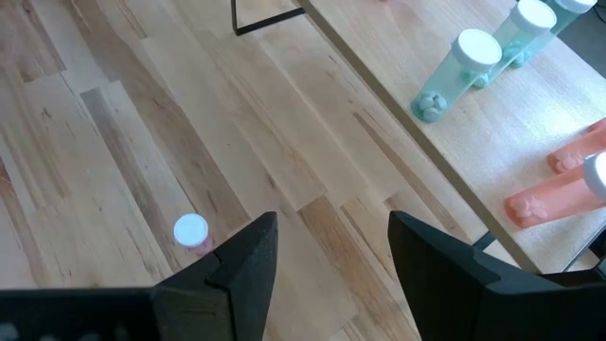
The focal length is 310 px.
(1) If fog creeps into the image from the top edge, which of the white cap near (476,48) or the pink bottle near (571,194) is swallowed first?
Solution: The white cap.
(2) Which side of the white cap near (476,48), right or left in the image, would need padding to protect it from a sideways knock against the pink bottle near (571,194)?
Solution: Right.
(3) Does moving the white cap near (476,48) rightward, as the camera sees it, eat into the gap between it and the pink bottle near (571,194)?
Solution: Yes.
